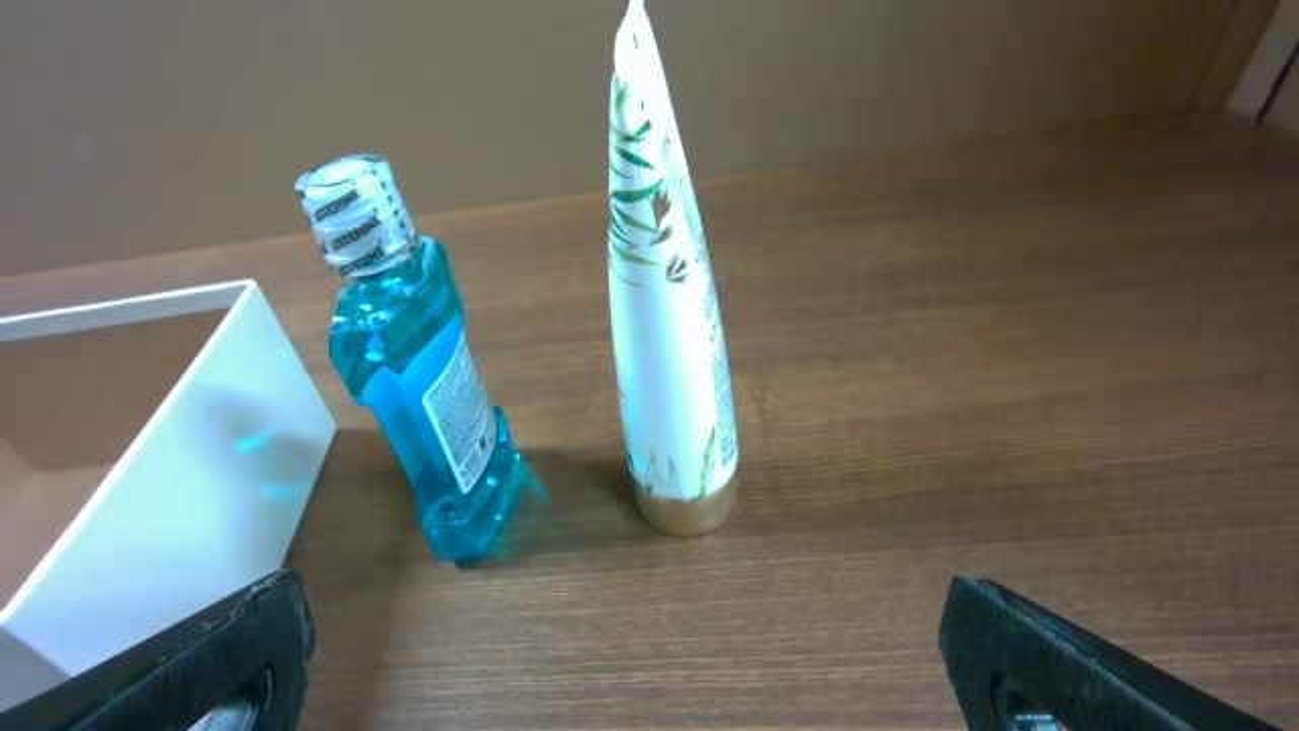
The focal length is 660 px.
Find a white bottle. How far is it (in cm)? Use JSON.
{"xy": [664, 315], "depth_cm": 22.5}
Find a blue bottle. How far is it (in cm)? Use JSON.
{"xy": [398, 346], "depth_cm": 23.5}
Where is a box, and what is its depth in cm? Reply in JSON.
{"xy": [169, 423], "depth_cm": 25.9}
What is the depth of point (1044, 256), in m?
0.440
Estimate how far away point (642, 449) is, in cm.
27.1
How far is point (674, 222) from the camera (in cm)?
20.9
